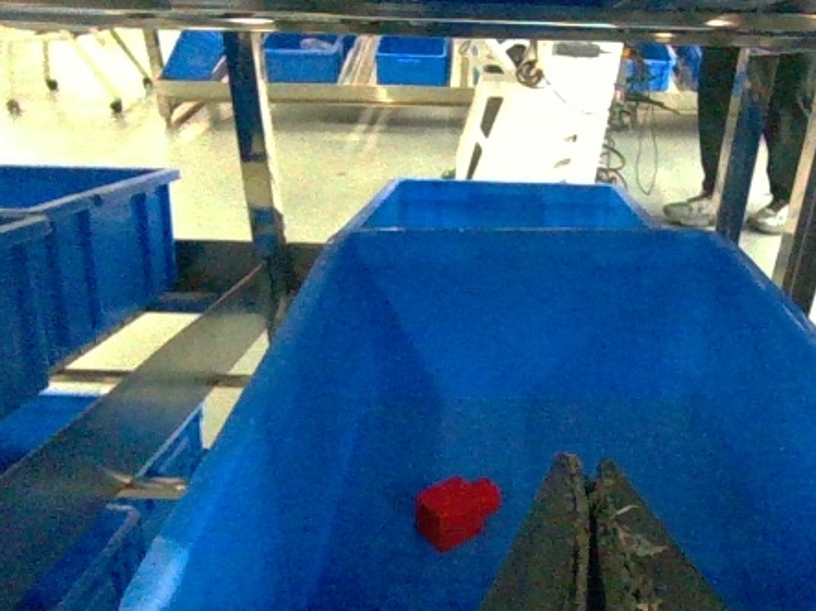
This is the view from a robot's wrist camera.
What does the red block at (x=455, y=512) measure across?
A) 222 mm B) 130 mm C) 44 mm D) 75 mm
C) 44 mm
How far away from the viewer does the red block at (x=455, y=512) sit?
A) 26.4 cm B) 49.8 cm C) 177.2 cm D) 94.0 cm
B) 49.8 cm
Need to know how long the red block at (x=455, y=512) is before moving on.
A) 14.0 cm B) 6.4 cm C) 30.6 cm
B) 6.4 cm
